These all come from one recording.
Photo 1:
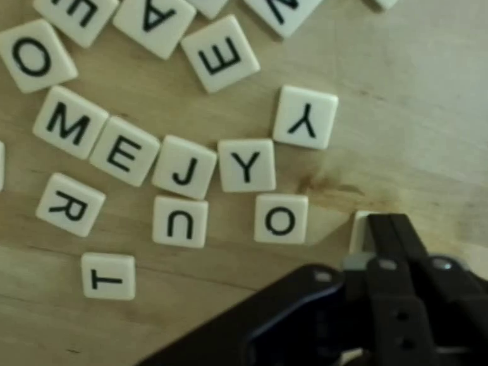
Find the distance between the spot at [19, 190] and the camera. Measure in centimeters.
17.5
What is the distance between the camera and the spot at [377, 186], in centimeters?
16.4
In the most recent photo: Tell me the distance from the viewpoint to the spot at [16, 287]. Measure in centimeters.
19.1
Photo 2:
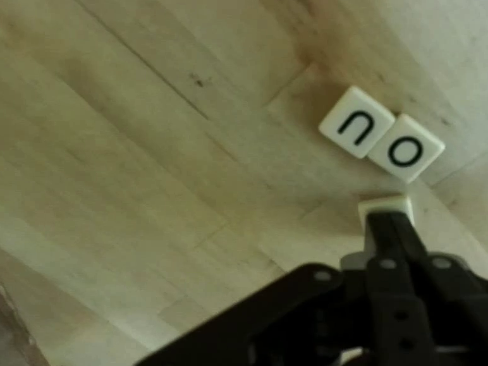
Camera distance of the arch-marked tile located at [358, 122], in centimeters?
14.7
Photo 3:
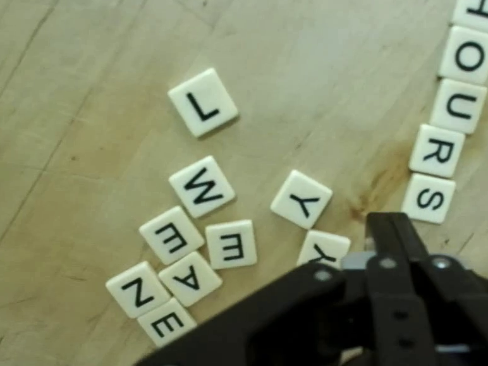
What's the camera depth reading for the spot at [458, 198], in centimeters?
18.6
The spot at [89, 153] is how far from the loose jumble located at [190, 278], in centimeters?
6.1
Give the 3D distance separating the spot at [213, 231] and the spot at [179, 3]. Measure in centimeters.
8.3
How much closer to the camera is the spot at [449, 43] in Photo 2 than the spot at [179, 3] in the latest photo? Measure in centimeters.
3.2
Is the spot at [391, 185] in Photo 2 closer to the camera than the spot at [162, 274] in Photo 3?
Yes.
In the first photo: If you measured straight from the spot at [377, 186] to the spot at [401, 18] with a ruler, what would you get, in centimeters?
5.7
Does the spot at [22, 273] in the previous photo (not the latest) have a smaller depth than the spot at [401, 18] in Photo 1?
No.
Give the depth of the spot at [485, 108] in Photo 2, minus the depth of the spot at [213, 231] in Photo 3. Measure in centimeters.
-4.5
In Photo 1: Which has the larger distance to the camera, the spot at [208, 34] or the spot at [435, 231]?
spot at [435, 231]
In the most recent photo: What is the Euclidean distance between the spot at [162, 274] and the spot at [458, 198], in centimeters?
12.6
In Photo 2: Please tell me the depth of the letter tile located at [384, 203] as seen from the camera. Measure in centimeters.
16.4
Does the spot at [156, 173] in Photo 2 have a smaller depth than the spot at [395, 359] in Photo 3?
No.
